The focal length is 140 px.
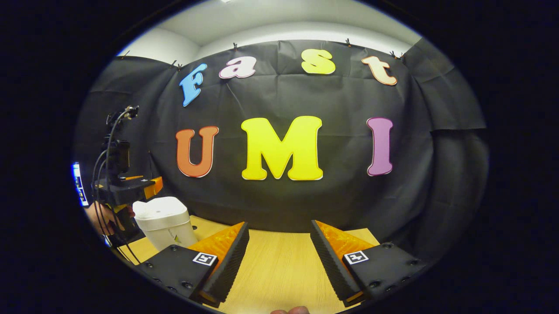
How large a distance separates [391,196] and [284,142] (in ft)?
2.123

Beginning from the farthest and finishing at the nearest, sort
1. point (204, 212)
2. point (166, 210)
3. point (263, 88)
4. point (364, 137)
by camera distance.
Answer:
point (204, 212) → point (263, 88) → point (364, 137) → point (166, 210)

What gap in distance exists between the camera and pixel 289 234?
0.651m

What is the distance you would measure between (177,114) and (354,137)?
0.964 metres

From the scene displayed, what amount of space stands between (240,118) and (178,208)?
0.514 m

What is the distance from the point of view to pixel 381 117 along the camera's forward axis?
52.5 cm

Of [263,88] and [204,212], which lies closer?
[263,88]

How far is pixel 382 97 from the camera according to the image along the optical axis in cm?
53.1

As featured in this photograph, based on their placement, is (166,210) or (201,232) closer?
(166,210)

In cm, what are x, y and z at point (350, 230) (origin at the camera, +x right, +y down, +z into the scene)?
(39.1, 44.5, 61.9)

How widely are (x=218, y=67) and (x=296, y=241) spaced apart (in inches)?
48.29

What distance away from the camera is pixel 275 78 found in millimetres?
607

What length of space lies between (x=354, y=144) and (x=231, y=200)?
65.2 cm

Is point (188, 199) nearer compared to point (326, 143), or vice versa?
point (326, 143)

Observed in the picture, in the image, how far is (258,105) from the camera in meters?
0.605

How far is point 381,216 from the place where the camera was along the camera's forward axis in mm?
565

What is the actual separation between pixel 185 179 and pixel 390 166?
109.4 cm

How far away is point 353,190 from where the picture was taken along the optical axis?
56.3cm

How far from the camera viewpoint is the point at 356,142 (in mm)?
539

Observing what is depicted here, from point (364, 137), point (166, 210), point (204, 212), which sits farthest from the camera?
point (204, 212)

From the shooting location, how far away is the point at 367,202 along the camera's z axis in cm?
56.7

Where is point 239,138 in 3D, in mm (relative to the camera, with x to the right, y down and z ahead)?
(-190, -118, 618)

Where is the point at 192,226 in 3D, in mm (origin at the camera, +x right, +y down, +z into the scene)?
(-505, 430, 604)
